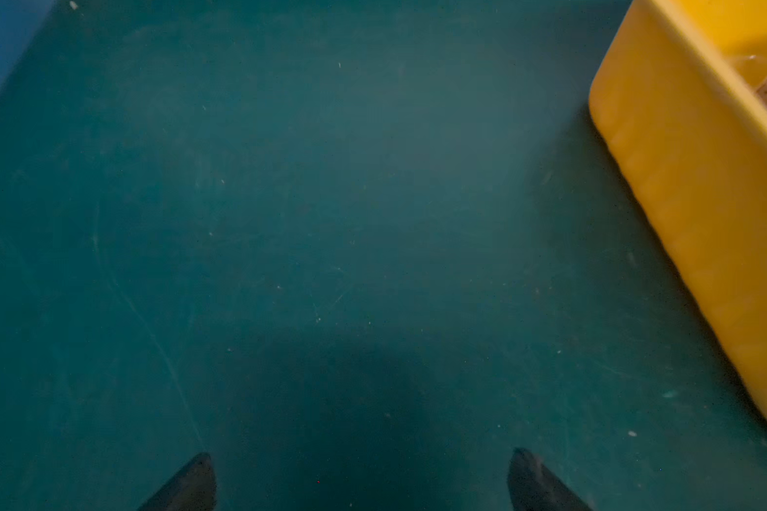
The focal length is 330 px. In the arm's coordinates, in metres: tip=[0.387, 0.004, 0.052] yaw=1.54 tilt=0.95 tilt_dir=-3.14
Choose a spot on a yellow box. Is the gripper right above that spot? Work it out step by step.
Yellow box: pixel (691, 205)
Spot straight below the gripper: (367, 445)
Error right in the picture: about 0.143 m
Error up in the picture: about 0.086 m
Picture right, in the arm's axes = (cos(yaw), sin(yaw)) = (cos(1.54), sin(1.54)) = (0.031, 1.000)
Picture up, in the arm's axes = (-sin(yaw), cos(yaw)) = (-1.000, 0.031)
Move = error right * picture right + error up * picture up = 0.143 * (0.031, 1.000) + 0.086 * (-1.000, 0.031) = (-0.082, 0.146) m
Target = tip + move = (0.387, 0.004) + (-0.082, 0.146) = (0.305, 0.150) m
Distance to move = sqrt((-0.082)^2 + 0.146^2) = 0.167 m
Lined up (within 0.02 m)? 0.167 >= 0.02, so no
